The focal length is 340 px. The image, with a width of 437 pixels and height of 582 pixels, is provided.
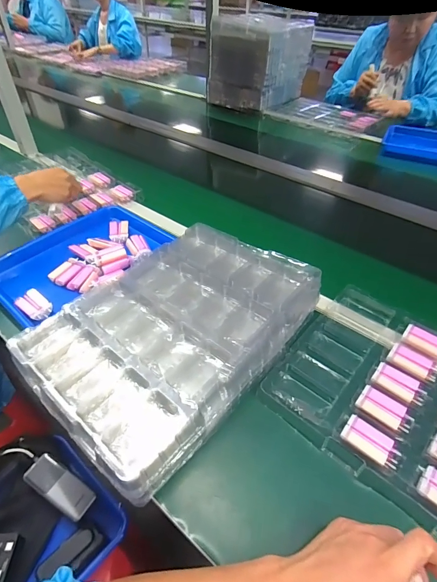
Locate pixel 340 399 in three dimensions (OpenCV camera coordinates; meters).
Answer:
(0.172, 0.153, 0.470)

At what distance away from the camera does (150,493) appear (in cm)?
38.4

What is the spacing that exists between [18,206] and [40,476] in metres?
0.511

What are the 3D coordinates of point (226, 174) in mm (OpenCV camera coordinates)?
(45, -639, 1851)

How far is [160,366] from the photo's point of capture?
472mm

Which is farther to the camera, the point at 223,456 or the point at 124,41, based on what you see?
the point at 124,41

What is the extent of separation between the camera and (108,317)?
1.761 feet

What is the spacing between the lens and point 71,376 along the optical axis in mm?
455

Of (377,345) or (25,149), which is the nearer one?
(377,345)

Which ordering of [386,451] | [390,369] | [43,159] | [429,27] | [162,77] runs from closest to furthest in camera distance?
1. [386,451]
2. [390,369]
3. [43,159]
4. [429,27]
5. [162,77]

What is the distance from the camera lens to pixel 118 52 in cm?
232.8

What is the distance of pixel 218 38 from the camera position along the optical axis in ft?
4.569

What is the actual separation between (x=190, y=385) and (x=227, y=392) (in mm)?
52

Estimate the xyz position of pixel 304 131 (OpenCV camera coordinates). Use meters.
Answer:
(0.359, -0.670, 1.409)

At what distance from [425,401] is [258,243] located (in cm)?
77.5

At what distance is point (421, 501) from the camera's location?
0.383m

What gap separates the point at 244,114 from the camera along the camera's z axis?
155.6cm

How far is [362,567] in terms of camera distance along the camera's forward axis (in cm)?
28.6

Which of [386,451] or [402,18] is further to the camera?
[402,18]

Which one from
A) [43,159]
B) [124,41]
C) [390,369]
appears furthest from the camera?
[124,41]

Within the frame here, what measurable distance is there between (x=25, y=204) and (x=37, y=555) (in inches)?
25.10

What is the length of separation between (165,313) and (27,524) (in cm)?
45.1

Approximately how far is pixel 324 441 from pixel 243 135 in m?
1.549
